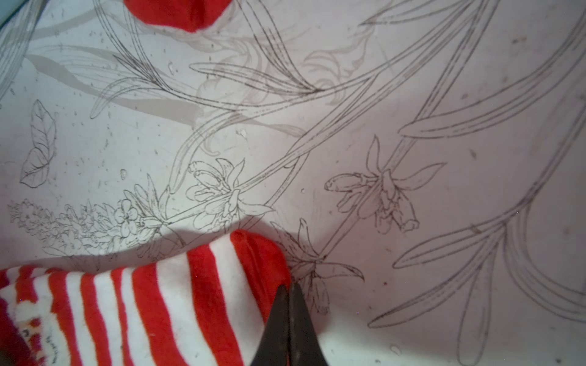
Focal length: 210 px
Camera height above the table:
3.8 inches
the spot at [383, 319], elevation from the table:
0.0 inches
